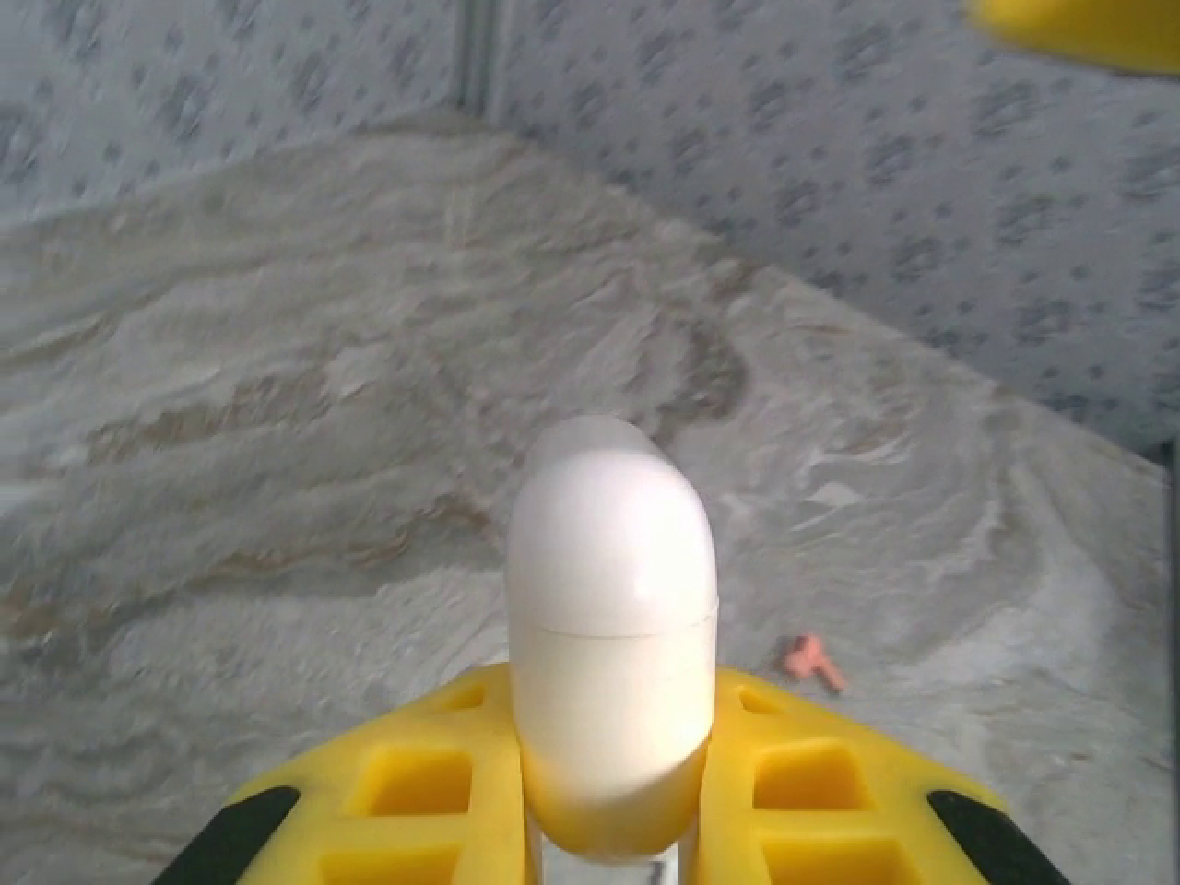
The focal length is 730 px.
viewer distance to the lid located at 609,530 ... 7 cm
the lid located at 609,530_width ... 2 cm
